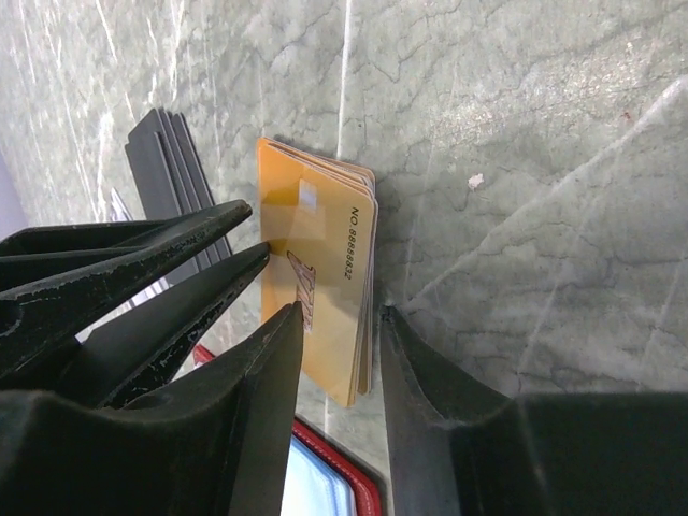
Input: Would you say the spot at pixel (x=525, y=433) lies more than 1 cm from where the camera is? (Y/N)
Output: Y.
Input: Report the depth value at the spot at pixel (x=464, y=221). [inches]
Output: Maybe 4.7 in.
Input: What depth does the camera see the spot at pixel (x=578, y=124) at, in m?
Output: 0.092 m.
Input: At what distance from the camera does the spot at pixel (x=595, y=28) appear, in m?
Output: It's roughly 0.084 m from the lens.
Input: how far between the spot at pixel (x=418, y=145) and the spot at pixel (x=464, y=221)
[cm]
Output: About 2.4 cm apart.
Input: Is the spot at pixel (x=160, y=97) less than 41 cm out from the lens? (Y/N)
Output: Y.
